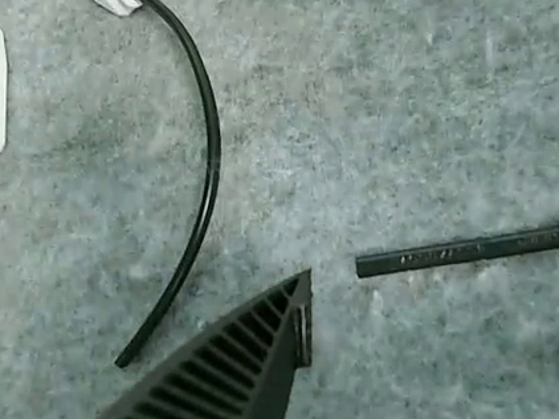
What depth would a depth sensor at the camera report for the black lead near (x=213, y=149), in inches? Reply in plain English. Depth: 6.6 inches.
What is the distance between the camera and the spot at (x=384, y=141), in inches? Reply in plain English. Around 6.1 inches.
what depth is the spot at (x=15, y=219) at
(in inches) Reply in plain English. I'd say 7.6 inches.
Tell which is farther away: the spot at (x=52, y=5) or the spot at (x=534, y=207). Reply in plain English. the spot at (x=52, y=5)
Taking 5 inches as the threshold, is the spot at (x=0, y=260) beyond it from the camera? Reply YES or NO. YES
